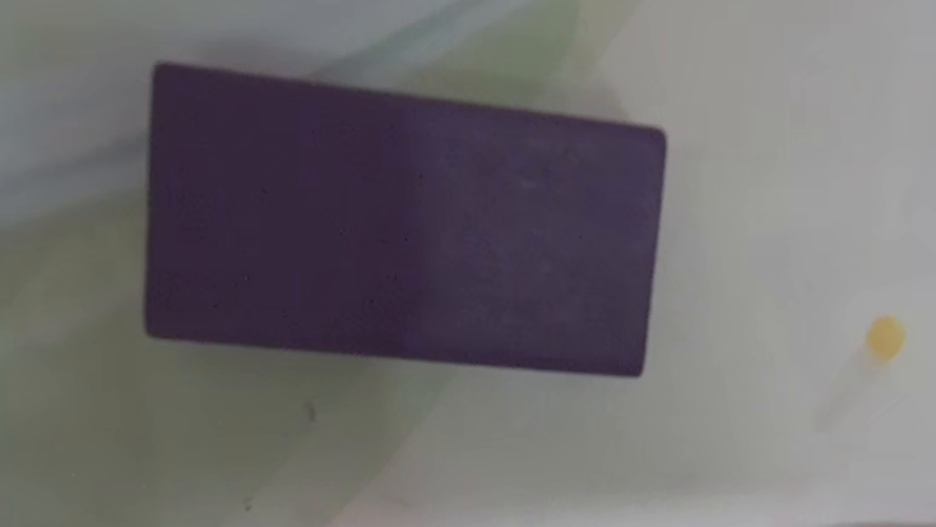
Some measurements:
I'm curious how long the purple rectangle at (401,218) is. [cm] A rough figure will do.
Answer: 6
